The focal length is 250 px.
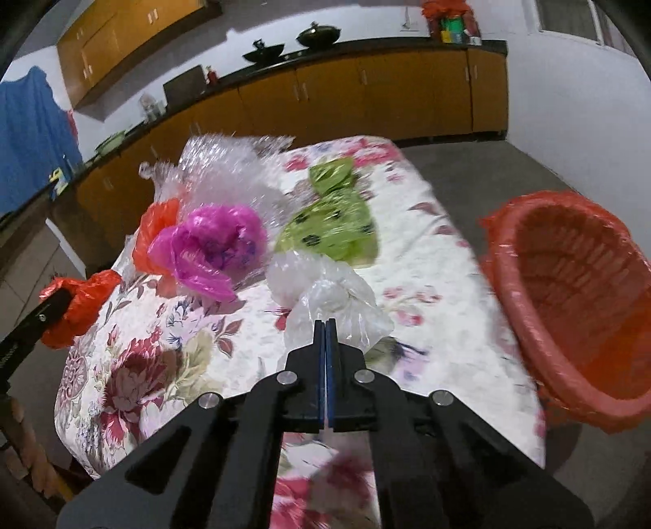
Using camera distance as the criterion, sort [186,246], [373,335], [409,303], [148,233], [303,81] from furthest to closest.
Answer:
[303,81], [148,233], [186,246], [409,303], [373,335]

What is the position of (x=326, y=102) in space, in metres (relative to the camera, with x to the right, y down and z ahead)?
(0.011, -1.007, 1.334)

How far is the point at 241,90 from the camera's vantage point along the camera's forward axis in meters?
1.231

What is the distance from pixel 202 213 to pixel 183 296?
0.328ft

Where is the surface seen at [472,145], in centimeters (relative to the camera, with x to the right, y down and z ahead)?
(107.1, -85.8, 144.1)

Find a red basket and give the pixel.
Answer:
[577,301]

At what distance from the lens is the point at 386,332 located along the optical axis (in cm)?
13.8

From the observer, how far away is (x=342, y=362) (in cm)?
8.8

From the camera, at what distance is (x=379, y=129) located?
146.9 cm

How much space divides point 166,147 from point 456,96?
2.074m

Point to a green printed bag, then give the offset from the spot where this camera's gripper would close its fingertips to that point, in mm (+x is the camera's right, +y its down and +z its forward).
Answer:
(334, 228), offset (7, -70, 100)

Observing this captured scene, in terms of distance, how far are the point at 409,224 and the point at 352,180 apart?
123 mm

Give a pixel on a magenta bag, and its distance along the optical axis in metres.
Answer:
(211, 248), 0.207 metres

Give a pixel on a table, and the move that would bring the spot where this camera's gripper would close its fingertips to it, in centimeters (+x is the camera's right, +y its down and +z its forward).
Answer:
[443,261], offset (9.6, -3.9, 6.1)

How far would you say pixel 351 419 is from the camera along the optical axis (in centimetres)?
6.2

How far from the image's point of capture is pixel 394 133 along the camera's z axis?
148.6cm

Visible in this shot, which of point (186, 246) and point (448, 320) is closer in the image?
point (448, 320)

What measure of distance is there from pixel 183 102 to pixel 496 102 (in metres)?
2.210

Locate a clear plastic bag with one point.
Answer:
[325, 297]

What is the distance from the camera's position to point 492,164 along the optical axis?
1.219 meters

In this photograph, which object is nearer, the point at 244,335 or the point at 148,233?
the point at 244,335

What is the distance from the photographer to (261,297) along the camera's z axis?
0.214 meters
